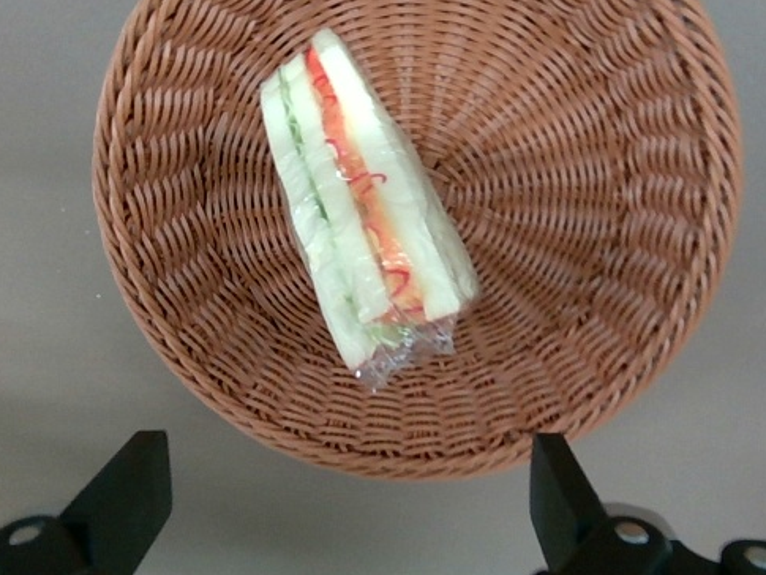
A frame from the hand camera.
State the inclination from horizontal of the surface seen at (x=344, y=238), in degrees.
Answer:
50
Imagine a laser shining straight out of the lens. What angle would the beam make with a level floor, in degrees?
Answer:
68
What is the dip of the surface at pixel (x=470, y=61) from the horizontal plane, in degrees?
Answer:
6
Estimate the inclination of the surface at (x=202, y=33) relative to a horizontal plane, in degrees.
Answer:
63
